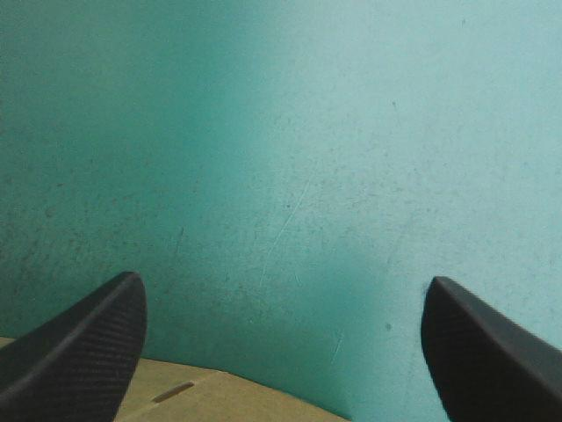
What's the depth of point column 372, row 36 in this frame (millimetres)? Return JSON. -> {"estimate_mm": 366}
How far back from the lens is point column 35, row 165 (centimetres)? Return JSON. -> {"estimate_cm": 38}
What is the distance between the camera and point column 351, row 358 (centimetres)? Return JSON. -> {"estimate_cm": 32}
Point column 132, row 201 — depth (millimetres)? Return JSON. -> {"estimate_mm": 365}
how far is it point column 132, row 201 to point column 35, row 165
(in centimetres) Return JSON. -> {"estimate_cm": 10}
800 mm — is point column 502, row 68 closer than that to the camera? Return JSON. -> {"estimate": true}
